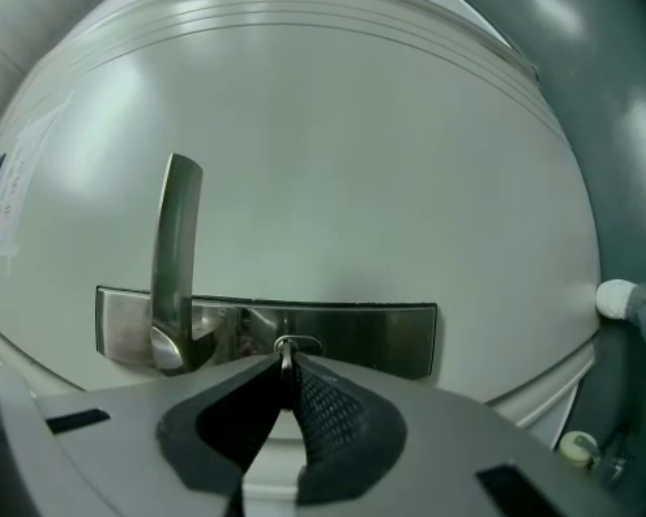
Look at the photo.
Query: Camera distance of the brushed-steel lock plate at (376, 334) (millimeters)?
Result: Approx. 156 mm.
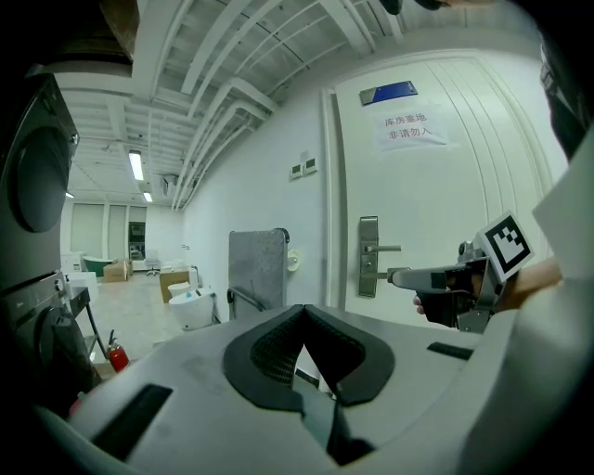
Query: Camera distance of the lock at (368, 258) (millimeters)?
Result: Approx. 525 mm.
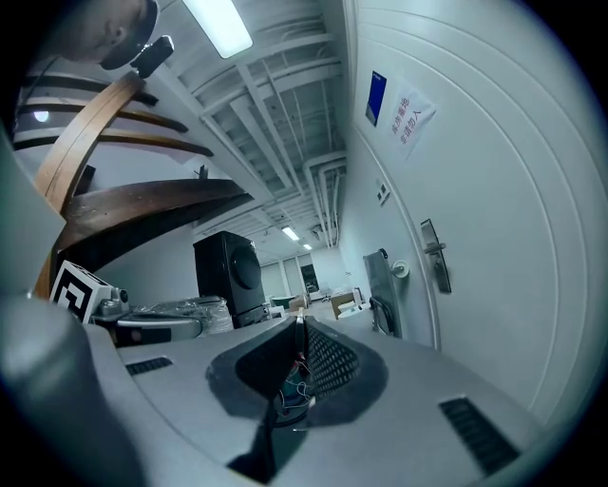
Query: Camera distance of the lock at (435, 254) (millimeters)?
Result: Approx. 507 mm.
